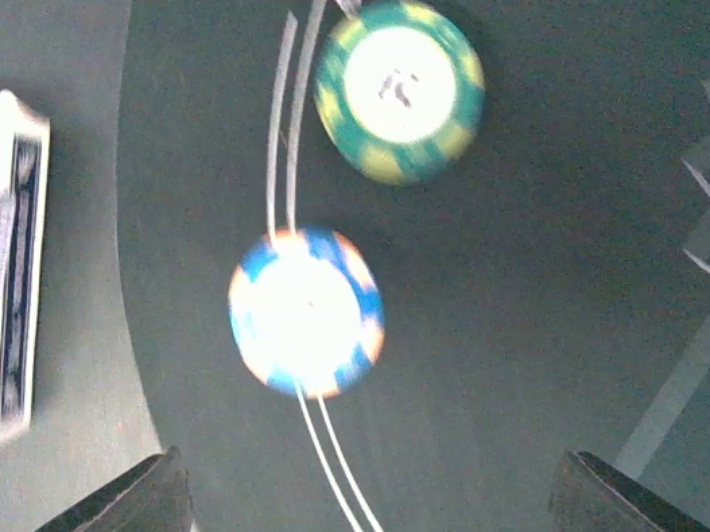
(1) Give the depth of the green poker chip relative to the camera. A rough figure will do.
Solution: It's about 129 millimetres away.
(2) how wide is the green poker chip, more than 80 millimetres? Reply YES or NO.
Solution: NO
